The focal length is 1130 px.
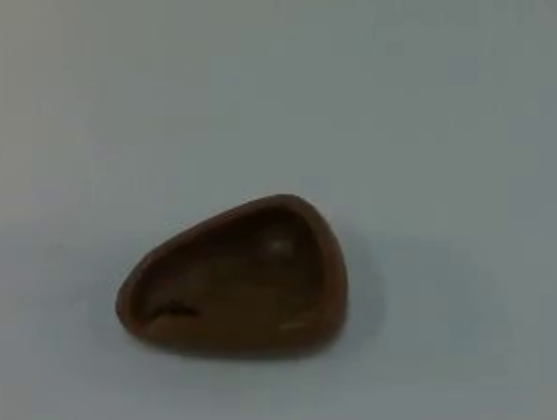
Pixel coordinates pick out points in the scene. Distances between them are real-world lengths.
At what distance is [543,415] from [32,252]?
23.2 centimetres

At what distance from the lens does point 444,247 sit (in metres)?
0.490

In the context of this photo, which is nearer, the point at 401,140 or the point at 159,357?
the point at 159,357

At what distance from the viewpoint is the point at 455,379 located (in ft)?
1.458

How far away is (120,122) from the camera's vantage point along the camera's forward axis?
0.561 m

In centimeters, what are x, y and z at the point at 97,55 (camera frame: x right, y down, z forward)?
(-9.2, -8.0, 59.6)

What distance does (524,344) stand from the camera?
0.452 m

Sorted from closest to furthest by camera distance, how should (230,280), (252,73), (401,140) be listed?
(230,280) < (401,140) < (252,73)

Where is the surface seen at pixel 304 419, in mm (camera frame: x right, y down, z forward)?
(10, 81, 440)

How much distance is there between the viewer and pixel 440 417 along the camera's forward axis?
0.434 m

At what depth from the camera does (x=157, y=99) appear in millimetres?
569

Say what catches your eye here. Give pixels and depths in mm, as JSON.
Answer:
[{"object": "brown wooden cup", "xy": [239, 279], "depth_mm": 476}]

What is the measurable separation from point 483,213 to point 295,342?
113mm

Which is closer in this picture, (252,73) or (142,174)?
(142,174)

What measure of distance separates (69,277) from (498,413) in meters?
0.193

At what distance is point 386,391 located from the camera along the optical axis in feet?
1.458

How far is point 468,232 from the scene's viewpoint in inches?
19.46

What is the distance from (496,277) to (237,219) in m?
0.112
